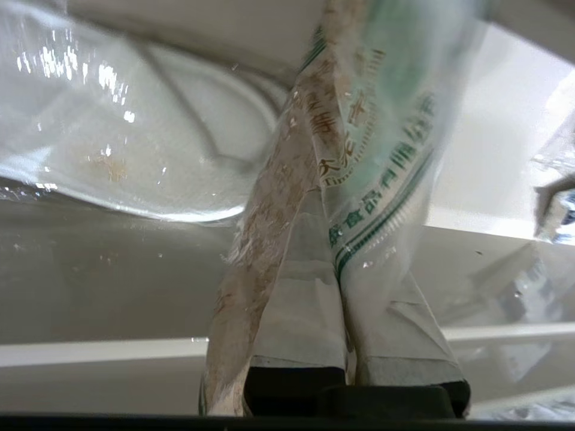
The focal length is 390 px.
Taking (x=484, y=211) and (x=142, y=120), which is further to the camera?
(x=484, y=211)

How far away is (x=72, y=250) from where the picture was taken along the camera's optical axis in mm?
283

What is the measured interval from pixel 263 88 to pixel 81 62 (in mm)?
120

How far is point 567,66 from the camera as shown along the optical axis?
397mm

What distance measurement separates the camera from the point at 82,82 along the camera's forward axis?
25.4cm

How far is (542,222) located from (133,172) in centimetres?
53.4

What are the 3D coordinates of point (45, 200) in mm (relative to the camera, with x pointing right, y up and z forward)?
(-179, 11, 292)

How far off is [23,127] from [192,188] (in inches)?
4.61

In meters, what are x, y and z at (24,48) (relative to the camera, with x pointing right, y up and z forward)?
(-0.158, 0.100, 0.239)

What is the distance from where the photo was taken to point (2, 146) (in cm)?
26.2

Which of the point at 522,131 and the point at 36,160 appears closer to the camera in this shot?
the point at 36,160

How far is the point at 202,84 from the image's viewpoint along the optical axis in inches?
10.97

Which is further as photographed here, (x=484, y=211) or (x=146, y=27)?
(x=484, y=211)

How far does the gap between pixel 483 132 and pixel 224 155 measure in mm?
293

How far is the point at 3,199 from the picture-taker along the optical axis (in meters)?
0.285

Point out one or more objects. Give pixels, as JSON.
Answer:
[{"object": "bag", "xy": [336, 149]}]

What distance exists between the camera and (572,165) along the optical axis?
0.488 m

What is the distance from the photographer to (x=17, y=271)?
0.261 m
